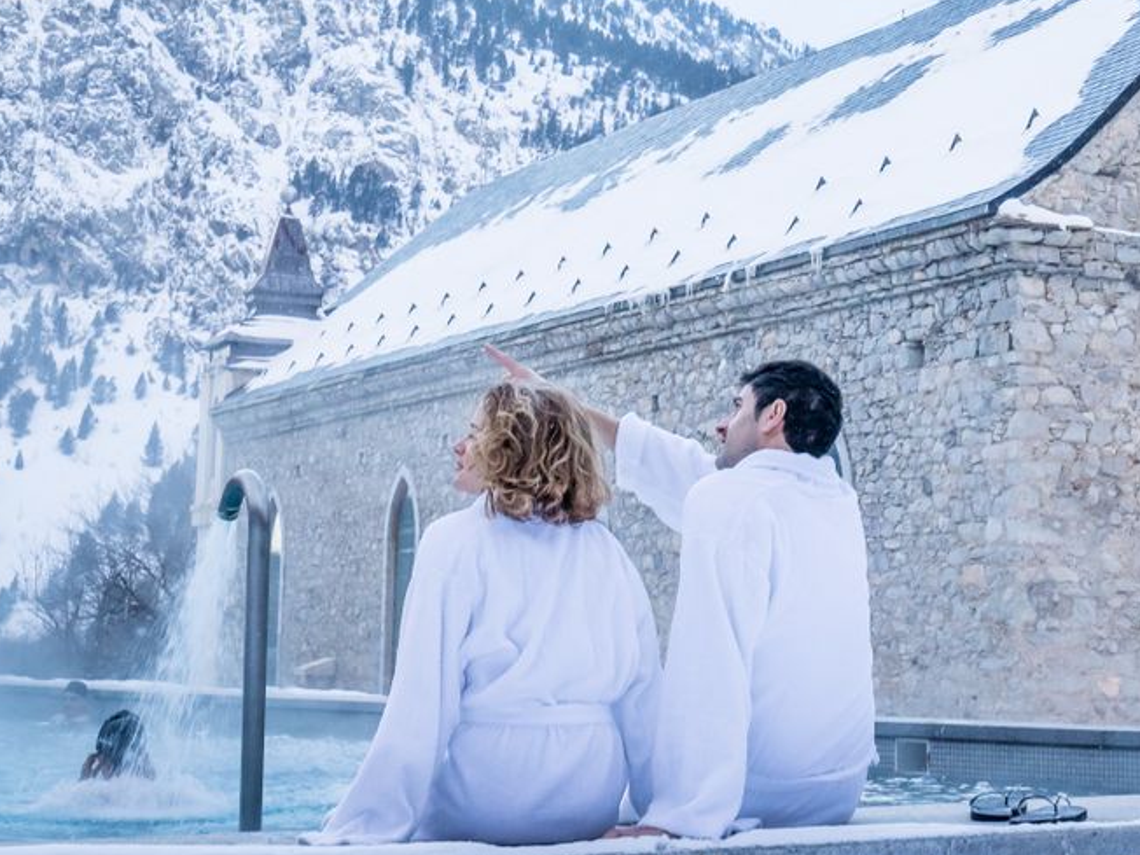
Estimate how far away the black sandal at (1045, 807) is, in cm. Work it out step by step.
Opposite edges: (1013, 813), (1089, 811)
Physical span ≈ 19.8 cm
Apparent span = √((1089 - 1013)² + (813 - 811)²) = 76 px
Focal length ≈ 2080 px
Distance from the camera = focal length × physical span / apparent span = 2080 × 19.8 / 76 = 541.9 cm
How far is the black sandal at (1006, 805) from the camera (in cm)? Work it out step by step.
Opposite edges: (968, 799), (1033, 799)
Physical span ≈ 17.0 cm
Apparent span = 1033 - 968 = 65 px
Distance from the camera = focal length × physical span / apparent span = 2080 × 17.0 / 65 = 544.0 cm
